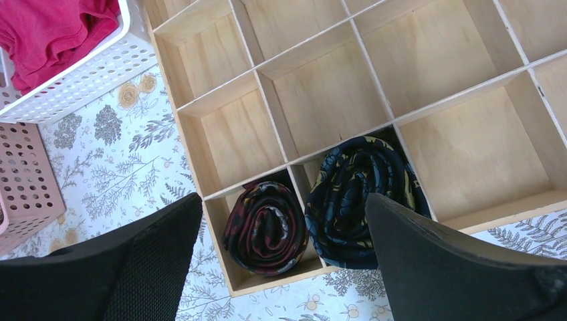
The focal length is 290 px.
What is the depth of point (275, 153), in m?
0.348
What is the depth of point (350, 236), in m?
0.267
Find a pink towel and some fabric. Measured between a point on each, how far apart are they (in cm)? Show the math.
Pink towel: pixel (52, 30), depth ≈ 39.9 cm
Fabric: pixel (365, 168), depth ≈ 26.9 cm
Offset in the image plane ≈ 44.3 cm
Depth offset = 39.9 − 26.9 = 13.0 cm
Distance = √(offset in the image plane² + depth offset²) = √(44.3² + 13.0²) = 46.2 cm
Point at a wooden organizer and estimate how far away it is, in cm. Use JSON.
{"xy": [296, 73], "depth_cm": 34.2}
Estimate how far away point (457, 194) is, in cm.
28.7
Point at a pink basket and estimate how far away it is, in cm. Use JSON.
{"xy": [32, 204], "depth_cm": 42.3}
